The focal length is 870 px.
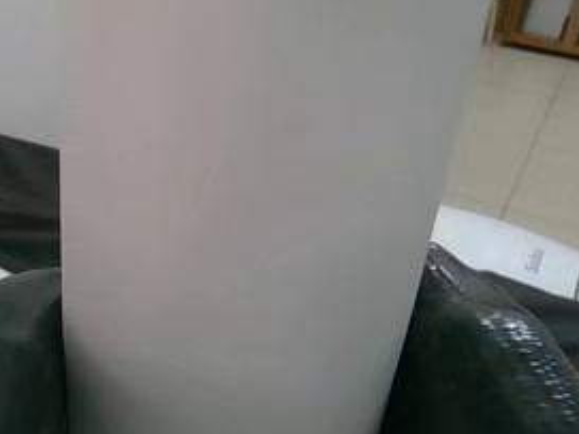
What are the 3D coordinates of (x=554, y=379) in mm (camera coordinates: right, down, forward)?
(21, 13, 71)

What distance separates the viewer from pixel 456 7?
0.07 meters

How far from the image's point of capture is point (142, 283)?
2.69 inches

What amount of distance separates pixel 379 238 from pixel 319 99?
1.3 centimetres

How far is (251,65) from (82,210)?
0.02m

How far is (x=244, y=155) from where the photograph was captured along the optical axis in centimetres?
6.3

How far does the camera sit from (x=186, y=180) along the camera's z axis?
0.06 meters

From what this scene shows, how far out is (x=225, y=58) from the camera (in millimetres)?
61

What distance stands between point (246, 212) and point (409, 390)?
0.03m

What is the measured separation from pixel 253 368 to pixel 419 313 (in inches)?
0.77

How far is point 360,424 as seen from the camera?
8.0cm

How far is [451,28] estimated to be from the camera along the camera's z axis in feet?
0.22

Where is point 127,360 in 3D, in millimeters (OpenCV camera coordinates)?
(-14, 12, 72)

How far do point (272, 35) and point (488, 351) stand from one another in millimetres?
33

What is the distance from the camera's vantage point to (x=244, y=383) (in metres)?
0.07

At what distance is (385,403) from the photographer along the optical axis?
0.09m

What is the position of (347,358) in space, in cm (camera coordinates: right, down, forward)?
(0.5, 1.2, 7.3)

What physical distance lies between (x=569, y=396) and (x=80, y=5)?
0.05 m
